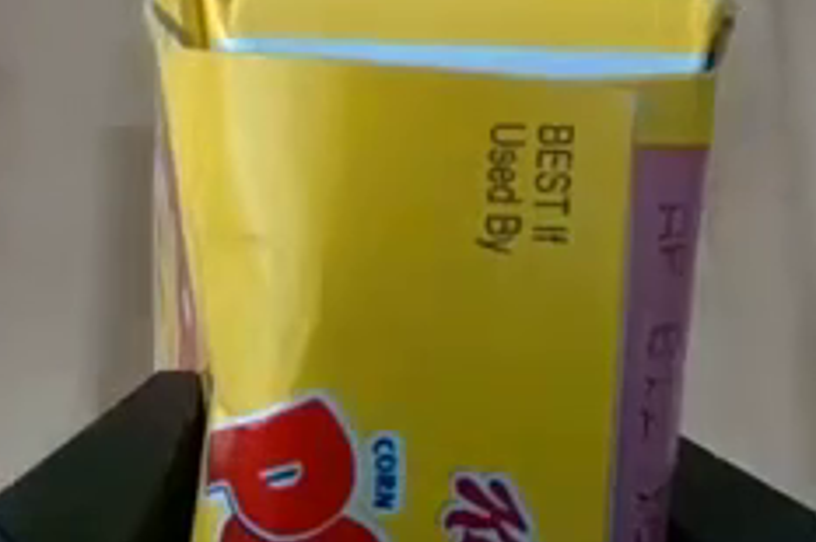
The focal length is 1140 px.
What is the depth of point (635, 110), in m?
0.063
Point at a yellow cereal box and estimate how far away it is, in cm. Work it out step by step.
Pixel: (432, 148)
Edges: (211, 401), (673, 434)
Size in pixels = sqrt((673 - 211)**2 + (434 - 401)**2) = 463 px
Physical size ~ 2.8 cm
Depth = focal length * physical size / size in pixels = 1140 * 2.8 / 463 = 6.9 cm
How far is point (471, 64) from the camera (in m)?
0.065
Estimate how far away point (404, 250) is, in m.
0.064
